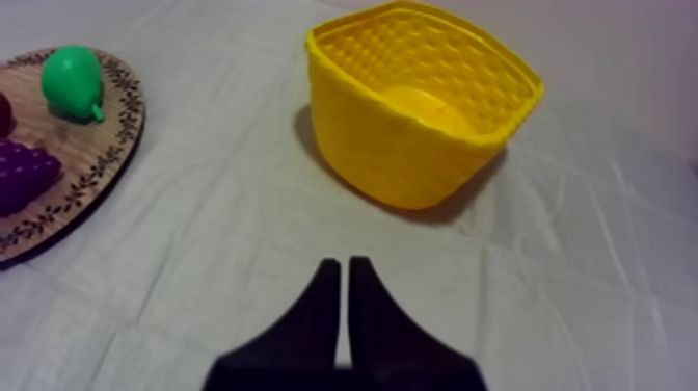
> Determine the additional camera distance of point (235, 157) over point (22, 293). In centimetres, please.
13.4 centimeters more distance.
> Determine the additional camera distance of point (538, 23) over point (534, 138). In centimetres, please.
8.0 centimeters more distance.
> Determine the additional camera distance of point (519, 21) over point (519, 177). In centimetres, please.
14.8 centimeters more distance.
> Point (519, 177) and point (534, 138): distance (centimetres)?
It comes to 9.6 centimeters.
